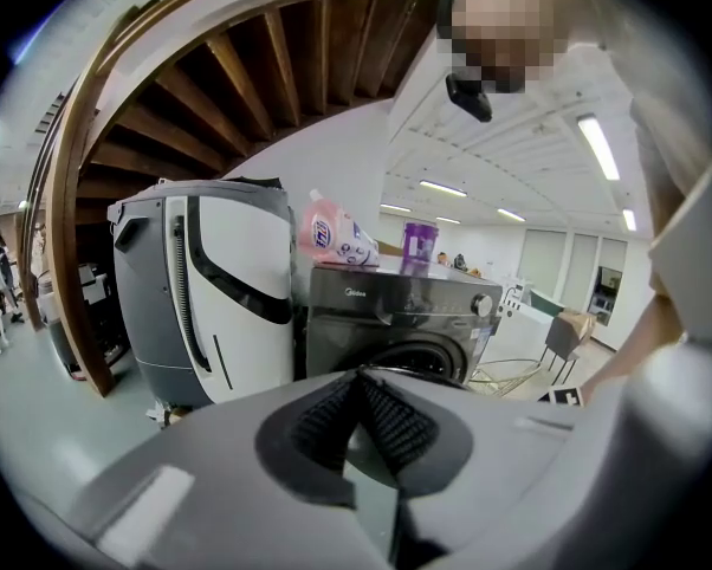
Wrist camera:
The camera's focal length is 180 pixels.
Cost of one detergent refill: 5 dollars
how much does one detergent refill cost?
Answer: One detergent refill costs 5 dollars.
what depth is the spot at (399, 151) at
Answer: around 268.8 centimetres
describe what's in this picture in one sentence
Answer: A fisheye view from a gripper shows a dark front-loading washing machine with a pink detergent container and a purple cup-like container on top, next to a grey and white machine under a wooden staircase.
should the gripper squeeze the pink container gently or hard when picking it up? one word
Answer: Gently
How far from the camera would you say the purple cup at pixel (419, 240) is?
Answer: around 76.9 centimetres
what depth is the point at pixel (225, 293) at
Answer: around 46.1 centimetres
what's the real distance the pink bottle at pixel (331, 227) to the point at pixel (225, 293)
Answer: around 37.7 centimetres
